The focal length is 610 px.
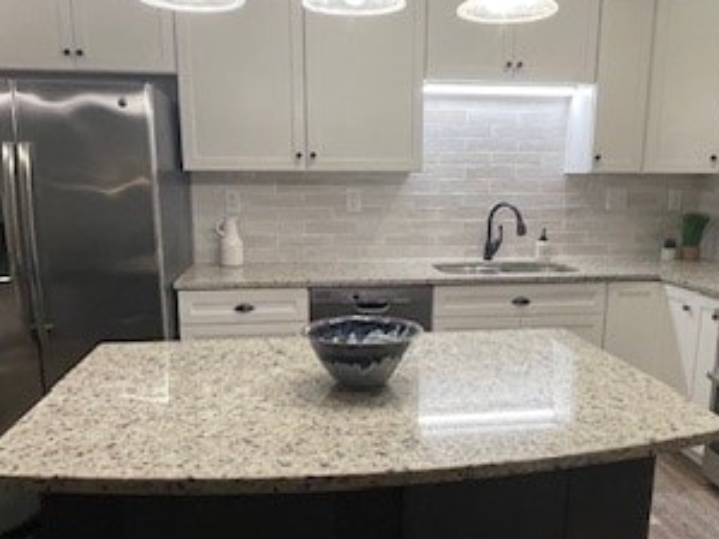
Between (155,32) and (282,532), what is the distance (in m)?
2.51

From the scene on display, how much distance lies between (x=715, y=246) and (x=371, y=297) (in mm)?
2111

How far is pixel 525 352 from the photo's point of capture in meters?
1.75

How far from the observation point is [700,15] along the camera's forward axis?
3033 mm

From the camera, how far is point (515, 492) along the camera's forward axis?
4.46 feet

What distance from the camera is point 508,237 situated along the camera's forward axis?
140 inches

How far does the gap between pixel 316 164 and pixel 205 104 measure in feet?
1.99

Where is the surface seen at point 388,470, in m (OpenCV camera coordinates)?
(0.05, 0.35, 1.05)

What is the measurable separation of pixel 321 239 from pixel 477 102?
3.86 ft

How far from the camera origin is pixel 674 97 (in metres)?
3.16

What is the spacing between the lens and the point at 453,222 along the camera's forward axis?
353 centimetres

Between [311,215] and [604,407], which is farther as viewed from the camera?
[311,215]

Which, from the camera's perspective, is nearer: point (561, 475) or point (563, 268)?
point (561, 475)

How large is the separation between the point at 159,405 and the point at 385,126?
2129mm

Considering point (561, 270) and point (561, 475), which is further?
point (561, 270)

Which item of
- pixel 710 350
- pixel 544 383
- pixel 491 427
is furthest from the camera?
pixel 710 350

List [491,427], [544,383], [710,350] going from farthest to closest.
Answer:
[710,350]
[544,383]
[491,427]

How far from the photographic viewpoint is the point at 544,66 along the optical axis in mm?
3174

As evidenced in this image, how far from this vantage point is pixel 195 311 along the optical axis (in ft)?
9.44

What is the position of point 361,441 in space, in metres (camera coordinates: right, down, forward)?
(0.01, 0.34, 1.16)

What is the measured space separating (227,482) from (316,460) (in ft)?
0.52

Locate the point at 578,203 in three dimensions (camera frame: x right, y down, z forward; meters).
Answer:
(1.32, -0.39, 3.58)

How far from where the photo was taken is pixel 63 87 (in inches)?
102
